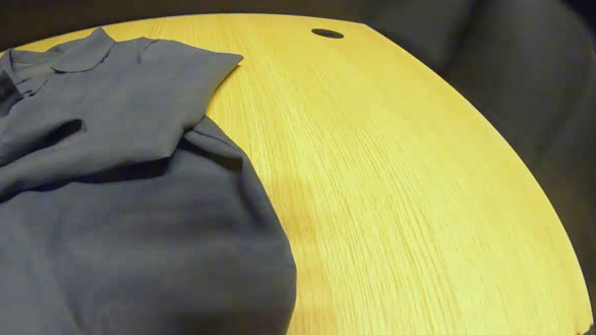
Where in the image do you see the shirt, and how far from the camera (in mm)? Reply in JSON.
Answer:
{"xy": [73, 255], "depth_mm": 138}

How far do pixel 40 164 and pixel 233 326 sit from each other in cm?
17.5

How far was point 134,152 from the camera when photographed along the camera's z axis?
188 millimetres

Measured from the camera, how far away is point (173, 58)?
1.152 feet

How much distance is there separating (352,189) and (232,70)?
22.2 centimetres

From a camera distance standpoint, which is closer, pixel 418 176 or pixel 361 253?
pixel 361 253

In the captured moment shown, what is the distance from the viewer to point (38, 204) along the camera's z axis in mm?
162

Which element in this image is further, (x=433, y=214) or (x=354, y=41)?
(x=354, y=41)

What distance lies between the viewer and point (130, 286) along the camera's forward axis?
0.132 metres

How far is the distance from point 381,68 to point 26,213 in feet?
1.505

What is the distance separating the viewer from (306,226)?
0.656 feet

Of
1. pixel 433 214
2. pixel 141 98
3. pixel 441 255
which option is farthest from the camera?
pixel 141 98

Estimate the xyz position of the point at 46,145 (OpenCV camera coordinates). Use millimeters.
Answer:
(-171, -28, 181)

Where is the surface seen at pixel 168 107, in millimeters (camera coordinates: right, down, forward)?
(-100, -59, 248)

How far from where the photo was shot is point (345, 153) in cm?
26.7

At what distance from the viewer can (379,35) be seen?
60.5 cm

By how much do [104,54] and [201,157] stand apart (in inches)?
11.93

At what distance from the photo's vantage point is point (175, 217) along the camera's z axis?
173 mm
